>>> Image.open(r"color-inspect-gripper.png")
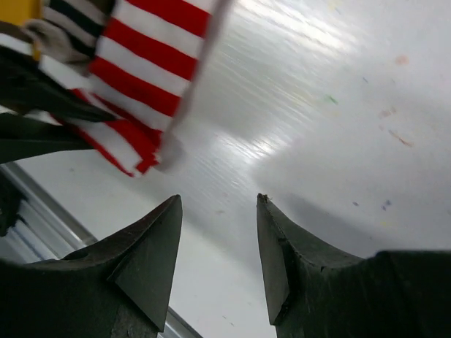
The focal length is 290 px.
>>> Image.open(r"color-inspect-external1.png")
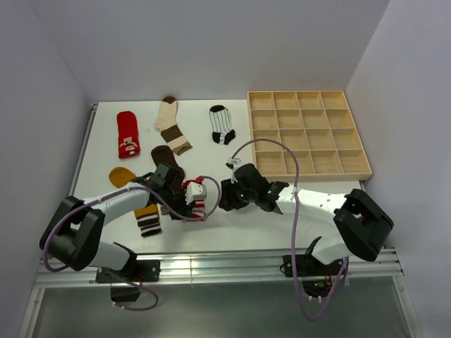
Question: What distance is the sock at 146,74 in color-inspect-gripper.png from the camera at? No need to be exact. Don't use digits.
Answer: two hundred five millimetres

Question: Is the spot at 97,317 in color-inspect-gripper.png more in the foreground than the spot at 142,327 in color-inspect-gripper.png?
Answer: yes

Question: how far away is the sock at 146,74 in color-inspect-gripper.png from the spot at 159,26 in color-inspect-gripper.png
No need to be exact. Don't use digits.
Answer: thirty-four millimetres

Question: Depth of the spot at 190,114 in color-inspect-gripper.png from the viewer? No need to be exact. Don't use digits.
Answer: two hundred eight millimetres

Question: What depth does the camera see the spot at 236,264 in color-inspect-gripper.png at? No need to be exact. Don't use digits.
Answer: two hundred thirteen millimetres

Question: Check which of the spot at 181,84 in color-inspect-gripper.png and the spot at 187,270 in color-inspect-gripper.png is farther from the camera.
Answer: the spot at 187,270 in color-inspect-gripper.png

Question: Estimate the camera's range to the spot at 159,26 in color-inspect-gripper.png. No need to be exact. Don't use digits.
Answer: one hundred ninety-seven millimetres

